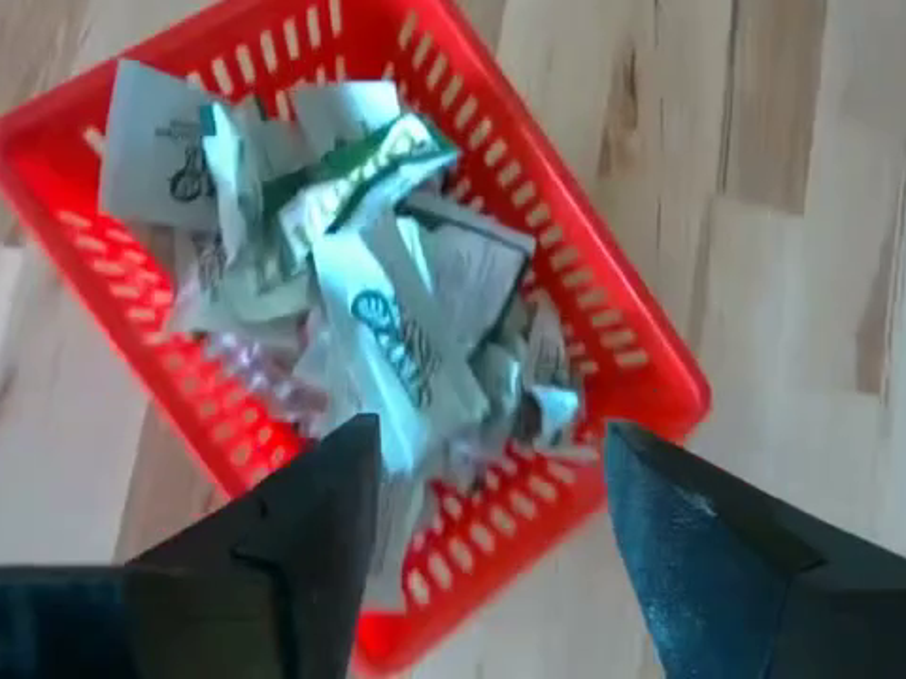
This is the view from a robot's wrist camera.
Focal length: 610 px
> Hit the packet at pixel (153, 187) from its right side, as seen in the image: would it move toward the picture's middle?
No.
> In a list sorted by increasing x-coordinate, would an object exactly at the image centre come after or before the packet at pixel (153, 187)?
After.
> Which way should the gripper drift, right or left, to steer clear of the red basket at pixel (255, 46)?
Right.
